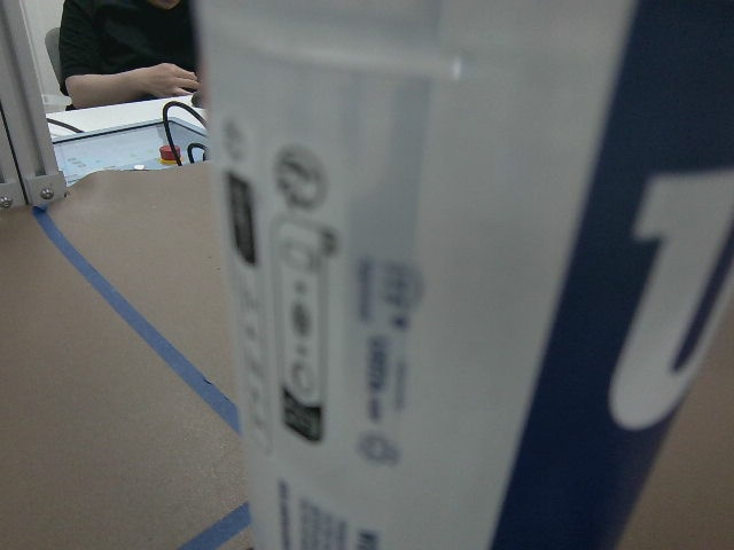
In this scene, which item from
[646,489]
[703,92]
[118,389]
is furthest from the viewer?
[118,389]

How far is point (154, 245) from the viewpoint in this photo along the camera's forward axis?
421 millimetres

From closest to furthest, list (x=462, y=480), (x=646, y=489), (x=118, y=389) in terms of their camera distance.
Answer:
(x=462, y=480), (x=646, y=489), (x=118, y=389)

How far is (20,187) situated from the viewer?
17.59 inches

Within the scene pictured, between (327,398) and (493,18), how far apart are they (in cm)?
6.0

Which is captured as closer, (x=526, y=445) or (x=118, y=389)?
(x=526, y=445)

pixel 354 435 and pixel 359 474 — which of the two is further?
pixel 359 474

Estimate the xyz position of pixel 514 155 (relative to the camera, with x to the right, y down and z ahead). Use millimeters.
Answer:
(19, -16, 68)

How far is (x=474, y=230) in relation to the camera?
0.072 meters

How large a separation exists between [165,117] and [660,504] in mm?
623

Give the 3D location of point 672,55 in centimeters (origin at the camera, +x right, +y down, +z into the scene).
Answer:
(3.7, -2.7, 6.4)

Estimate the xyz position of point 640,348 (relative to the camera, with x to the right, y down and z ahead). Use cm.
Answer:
(4.3, 1.1, 8.4)

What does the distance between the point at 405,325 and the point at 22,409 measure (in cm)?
27.1

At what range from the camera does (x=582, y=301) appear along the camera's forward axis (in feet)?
0.250

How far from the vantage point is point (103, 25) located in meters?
1.422

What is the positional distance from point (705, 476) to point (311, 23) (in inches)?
11.30

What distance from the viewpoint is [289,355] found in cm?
8.9

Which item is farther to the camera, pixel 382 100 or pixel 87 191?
pixel 87 191

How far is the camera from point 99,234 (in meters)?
0.432

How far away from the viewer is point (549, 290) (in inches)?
2.95

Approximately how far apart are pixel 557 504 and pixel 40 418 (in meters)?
0.264

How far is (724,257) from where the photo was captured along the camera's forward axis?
0.082m
